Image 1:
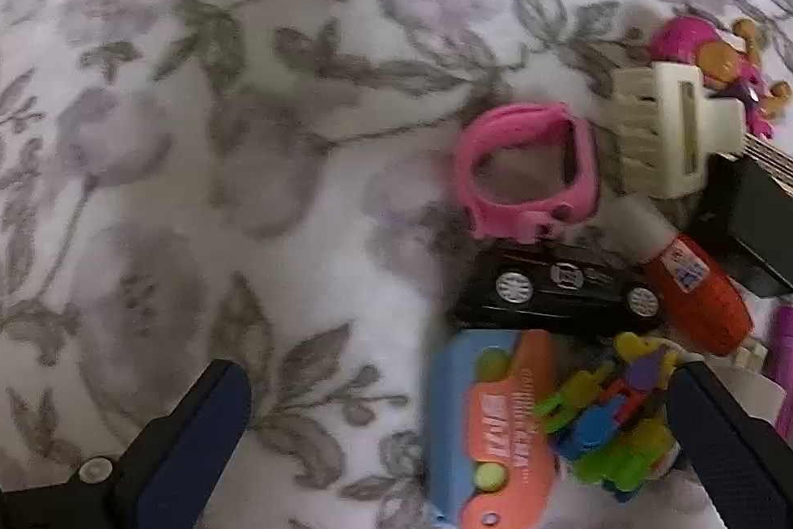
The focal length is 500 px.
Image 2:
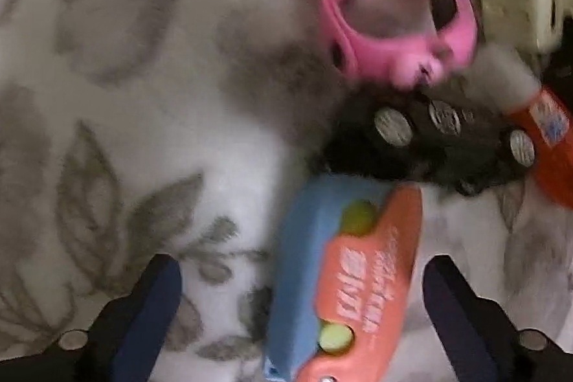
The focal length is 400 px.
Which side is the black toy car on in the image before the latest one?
right
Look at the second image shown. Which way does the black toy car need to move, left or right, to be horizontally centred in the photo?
left
